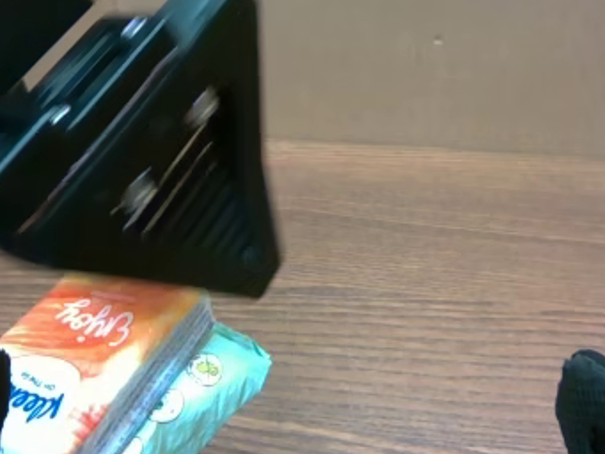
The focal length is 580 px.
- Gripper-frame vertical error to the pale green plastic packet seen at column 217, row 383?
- Shift 7.8 centimeters down.
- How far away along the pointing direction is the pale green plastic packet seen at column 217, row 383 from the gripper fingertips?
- Something like 7.6 centimeters.
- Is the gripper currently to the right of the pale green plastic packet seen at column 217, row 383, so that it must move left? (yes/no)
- Yes
